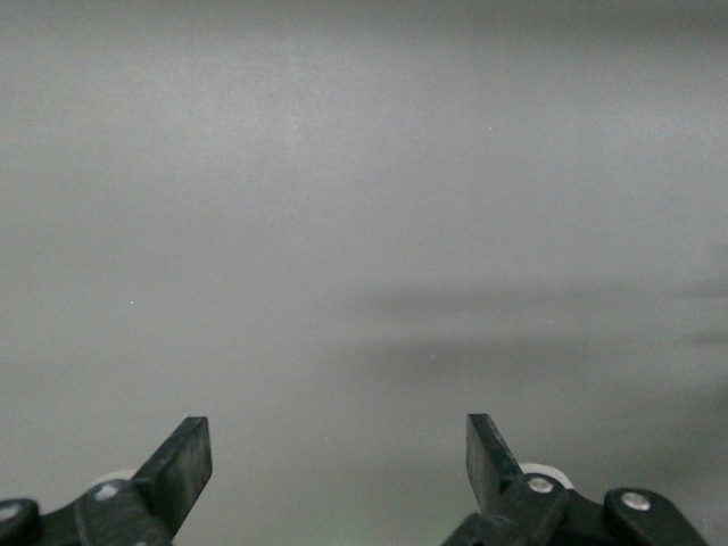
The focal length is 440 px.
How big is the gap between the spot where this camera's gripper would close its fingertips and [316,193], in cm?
40.6

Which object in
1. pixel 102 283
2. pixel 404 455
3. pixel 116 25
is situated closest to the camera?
pixel 116 25

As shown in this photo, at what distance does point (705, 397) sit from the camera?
594 millimetres

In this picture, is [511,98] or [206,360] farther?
[206,360]

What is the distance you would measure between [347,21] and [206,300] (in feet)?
1.222

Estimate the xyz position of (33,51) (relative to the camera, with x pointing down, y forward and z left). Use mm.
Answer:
(-256, 496, 378)

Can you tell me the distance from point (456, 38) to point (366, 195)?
0.670 ft

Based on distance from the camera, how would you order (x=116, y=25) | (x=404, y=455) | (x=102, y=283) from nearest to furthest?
(x=116, y=25)
(x=102, y=283)
(x=404, y=455)

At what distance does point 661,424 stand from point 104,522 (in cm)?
70.1

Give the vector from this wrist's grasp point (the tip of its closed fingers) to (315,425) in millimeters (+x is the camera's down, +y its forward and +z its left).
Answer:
(138, 430, 60)

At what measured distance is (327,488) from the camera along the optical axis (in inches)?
24.16

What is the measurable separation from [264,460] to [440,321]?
308mm

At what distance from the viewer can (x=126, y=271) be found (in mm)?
548

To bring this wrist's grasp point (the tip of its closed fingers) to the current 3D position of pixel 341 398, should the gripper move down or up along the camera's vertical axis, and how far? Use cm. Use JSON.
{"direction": "down", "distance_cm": 9.9}

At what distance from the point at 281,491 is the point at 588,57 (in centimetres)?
67.9

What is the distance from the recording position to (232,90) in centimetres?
50.8

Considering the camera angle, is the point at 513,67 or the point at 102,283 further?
the point at 102,283

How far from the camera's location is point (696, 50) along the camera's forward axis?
0.505m

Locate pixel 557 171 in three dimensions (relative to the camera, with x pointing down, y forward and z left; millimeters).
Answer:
(-129, 531, -230)

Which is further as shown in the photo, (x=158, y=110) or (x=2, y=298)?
(x=2, y=298)

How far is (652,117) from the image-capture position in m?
0.520

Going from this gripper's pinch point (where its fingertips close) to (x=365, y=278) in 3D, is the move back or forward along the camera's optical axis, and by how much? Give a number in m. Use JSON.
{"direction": "forward", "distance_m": 0.390}

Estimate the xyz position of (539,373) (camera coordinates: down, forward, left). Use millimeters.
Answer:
(127, 583, -229)

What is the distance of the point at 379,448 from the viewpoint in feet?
1.976

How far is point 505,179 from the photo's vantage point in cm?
53.2

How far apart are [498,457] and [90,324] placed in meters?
0.591

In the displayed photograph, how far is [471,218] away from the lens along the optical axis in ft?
1.776
